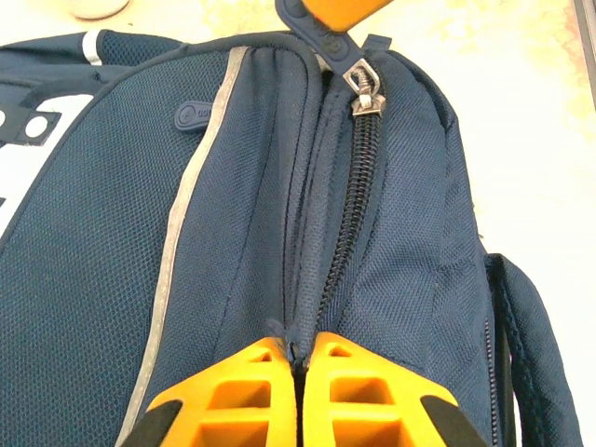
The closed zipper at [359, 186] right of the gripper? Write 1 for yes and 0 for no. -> 1
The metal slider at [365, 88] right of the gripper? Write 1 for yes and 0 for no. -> 1
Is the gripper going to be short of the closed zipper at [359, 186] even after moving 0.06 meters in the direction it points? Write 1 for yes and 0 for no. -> 0
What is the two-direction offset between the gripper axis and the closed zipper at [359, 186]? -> 0.017 meters to the right, 0.036 meters up
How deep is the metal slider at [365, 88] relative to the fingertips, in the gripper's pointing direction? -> approx. 0.048 meters
